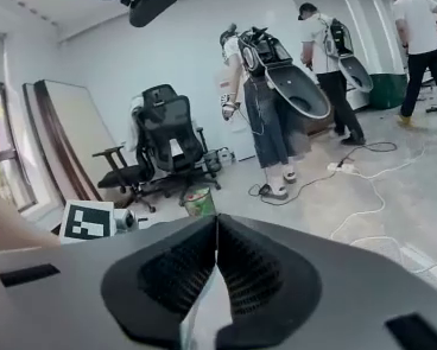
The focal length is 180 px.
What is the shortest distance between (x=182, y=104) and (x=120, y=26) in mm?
2116

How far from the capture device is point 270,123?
48.96 inches

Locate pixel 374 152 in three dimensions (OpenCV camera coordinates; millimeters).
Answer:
(1636, -132, 1541)

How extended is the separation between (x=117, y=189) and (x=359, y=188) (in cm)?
257.5

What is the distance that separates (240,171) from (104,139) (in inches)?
81.33

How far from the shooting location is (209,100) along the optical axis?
8.704ft

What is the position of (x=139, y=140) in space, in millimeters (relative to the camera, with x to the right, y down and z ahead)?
(-881, -352, 1863)

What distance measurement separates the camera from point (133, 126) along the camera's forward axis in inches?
70.66

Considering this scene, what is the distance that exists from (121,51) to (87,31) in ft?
2.72

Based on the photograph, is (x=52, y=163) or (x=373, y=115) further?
(x=373, y=115)

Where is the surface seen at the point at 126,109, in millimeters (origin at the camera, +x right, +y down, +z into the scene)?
(-1498, -985, 2530)

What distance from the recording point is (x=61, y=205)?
175.1cm

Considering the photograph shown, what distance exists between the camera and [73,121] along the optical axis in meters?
1.86

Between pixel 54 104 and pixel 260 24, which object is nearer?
pixel 54 104

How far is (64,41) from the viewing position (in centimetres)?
192.8

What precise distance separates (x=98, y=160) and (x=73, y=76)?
1688 mm

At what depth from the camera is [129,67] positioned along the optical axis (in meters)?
2.32

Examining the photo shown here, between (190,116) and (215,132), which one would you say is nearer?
(190,116)

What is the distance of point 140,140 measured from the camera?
6.118ft

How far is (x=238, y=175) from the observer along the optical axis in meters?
2.31

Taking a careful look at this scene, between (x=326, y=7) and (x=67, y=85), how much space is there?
5.04m
